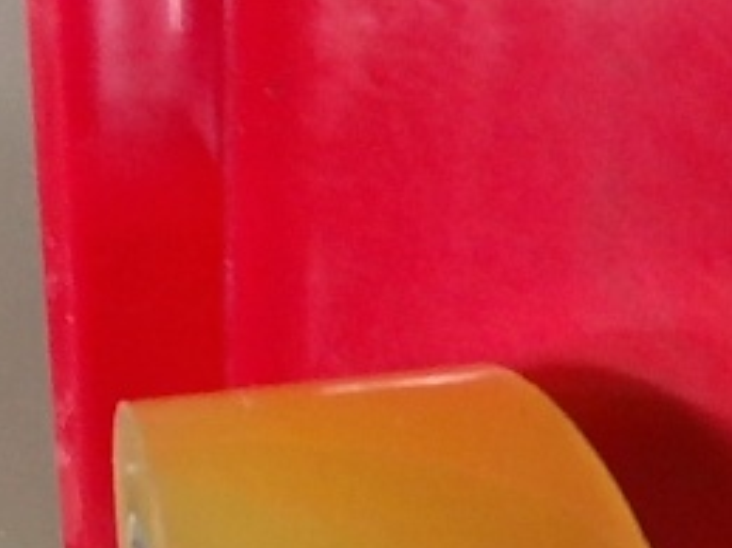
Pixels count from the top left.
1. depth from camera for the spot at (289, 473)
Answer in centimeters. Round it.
Somewhere near 12 cm.
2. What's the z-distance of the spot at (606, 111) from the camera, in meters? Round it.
Its depth is about 0.15 m.
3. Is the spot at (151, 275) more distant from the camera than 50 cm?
No.
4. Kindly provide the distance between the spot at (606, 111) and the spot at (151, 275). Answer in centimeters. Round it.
Looks like 11 cm.
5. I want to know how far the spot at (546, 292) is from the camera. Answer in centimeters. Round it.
That's 16 cm.
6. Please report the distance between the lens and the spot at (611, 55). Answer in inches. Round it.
That's 6 in.
